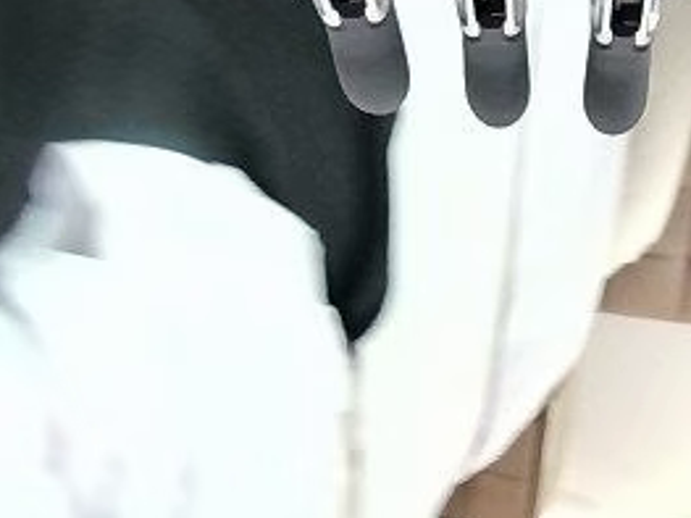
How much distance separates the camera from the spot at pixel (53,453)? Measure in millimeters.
That's 313mm.

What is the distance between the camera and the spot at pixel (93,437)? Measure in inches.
Approximately 12.7in.

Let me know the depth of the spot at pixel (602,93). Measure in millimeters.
It's about 168mm away.

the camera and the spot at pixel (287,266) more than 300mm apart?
yes

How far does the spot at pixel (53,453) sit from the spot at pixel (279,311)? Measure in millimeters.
Looks like 105mm.

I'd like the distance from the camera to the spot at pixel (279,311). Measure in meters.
It's roughly 0.379m from the lens.

